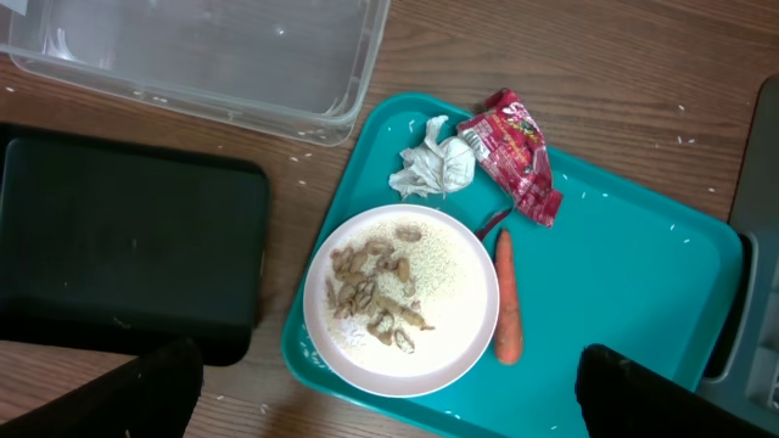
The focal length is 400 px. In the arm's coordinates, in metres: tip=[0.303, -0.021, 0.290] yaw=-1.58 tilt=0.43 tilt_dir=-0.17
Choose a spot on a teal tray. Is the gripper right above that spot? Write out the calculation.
Teal tray: at (628, 274)
Spot straight below the gripper: (368, 244)
Offset right in the picture ≈ 0.269 m
Offset up in the picture ≈ -0.032 m
Picture right, in the arm's axes = (cos(yaw), sin(yaw)) = (cos(-1.58), sin(-1.58)) = (-0.009, -1.000)
Picture up, in the arm's axes = (-sin(yaw), cos(yaw)) = (1.000, -0.009)
Move = offset right · picture right + offset up · picture up = 0.269 · (-0.009, -1.000) + (-0.032) · (1.000, -0.009) = (-0.034, -0.269) m
New position = tip + move = (0.303, -0.021) + (-0.034, -0.269) = (0.269, -0.290) m
Length of the move = √((-0.034)² + (-0.269)²) = 0.271 m
Lined up (within 0.02 m)? 0.271 ≥ 0.02, so no
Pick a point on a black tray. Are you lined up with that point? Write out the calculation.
Black tray: at (134, 220)
Spot straight below the gripper: (368, 244)
Offset right in the picture ≈ -0.223 m
Offset up in the picture ≈ 0.020 m
Picture right, in the arm's axes = (cos(yaw), sin(yaw)) = (cos(-1.58), sin(-1.58)) = (-0.009, -1.000)
Picture up, in the arm's axes = (-sin(yaw), cos(yaw)) = (1.000, -0.009)
Move = offset right · picture right + offset up · picture up = -0.223 · (-0.009, -1.000) + 0.020 · (1.000, -0.009) = (0.022, 0.223) m
New position = tip + move = (0.303, -0.021) + (0.022, 0.223) = (0.325, 0.202) m
Length of the move = √(0.022² + 0.223²) = 0.224 m
Lined up (within 0.02 m)? 0.224 ≥ 0.02, so no
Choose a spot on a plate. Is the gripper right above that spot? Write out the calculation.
Plate: at (387, 385)
Spot straight below the gripper: (368, 244)
Offset right in the picture ≈ 0.020 m
Offset up in the picture ≈ -0.138 m
Picture right, in the arm's axes = (cos(yaw), sin(yaw)) = (cos(-1.58), sin(-1.58)) = (-0.009, -1.000)
Picture up, in the arm's axes = (-sin(yaw), cos(yaw)) = (1.000, -0.009)
Move = offset right · picture right + offset up · picture up = 0.020 · (-0.009, -1.000) + (-0.138) · (1.000, -0.009) = (-0.138, -0.019) m
New position = tip + move = (0.303, -0.021) + (-0.138, -0.019) = (0.165, -0.040) m
Length of the move = √((-0.138)² + (-0.019)²) = 0.139 m
Lined up (within 0.02 m)? 0.139 ≥ 0.02, so no
